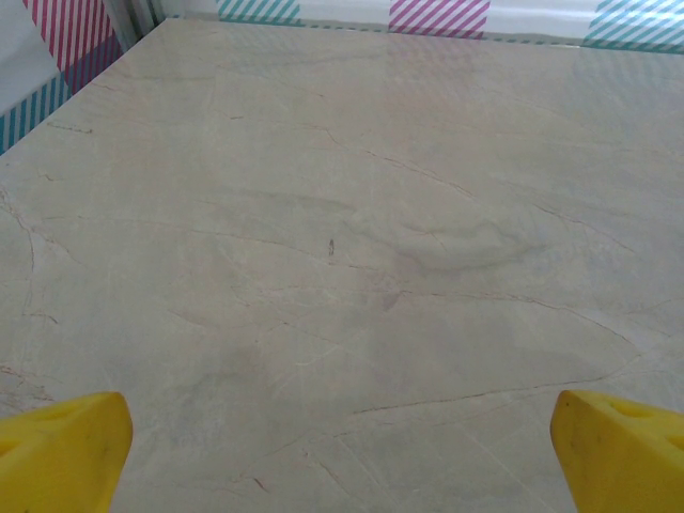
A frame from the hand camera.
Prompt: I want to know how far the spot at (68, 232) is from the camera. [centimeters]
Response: 21.7 cm.

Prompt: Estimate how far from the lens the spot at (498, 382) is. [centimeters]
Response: 16.1 cm.

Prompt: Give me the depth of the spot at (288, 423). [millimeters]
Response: 152 mm.

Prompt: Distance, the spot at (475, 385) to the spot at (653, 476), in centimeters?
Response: 9.6 cm.

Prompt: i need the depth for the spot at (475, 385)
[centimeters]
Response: 16.0 cm.

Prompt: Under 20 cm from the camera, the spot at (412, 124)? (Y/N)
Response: N.

